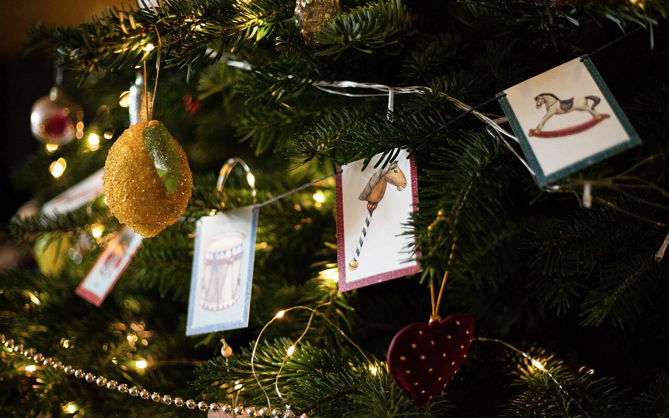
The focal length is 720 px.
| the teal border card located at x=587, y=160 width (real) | 6.7 centimetres. |
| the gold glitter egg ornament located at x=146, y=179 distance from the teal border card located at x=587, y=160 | 30.7 centimetres. |
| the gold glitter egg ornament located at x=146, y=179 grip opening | 6.7 centimetres. |
